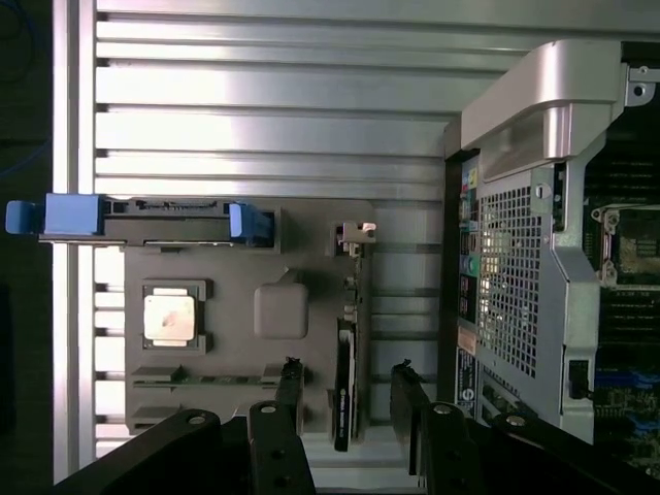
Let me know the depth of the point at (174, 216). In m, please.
0.207 m
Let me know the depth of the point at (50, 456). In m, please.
1.231 m
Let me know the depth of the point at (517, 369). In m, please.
0.249 m
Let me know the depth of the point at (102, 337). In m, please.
0.363 m
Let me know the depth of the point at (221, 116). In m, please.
0.361 m
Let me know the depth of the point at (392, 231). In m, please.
0.367 m
